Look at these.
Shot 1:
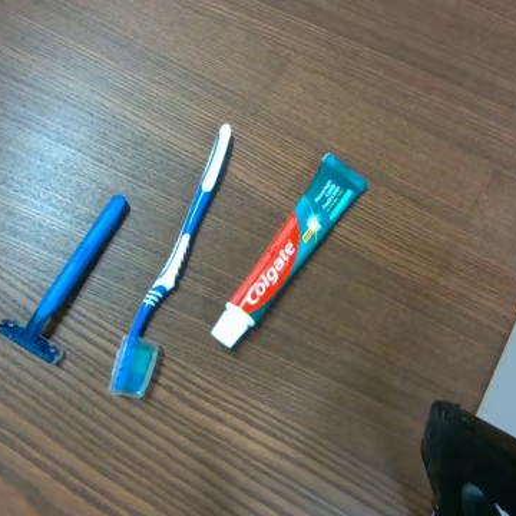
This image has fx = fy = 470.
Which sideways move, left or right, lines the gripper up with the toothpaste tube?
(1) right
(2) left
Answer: 1
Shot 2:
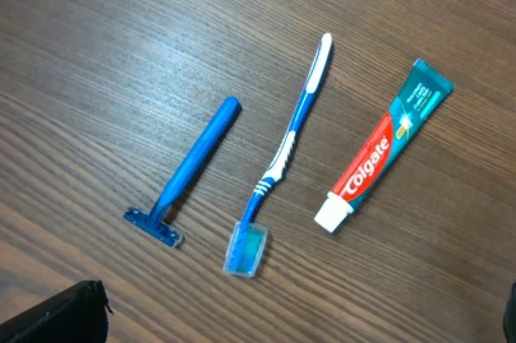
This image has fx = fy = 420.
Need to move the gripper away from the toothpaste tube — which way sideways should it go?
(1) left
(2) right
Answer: 1
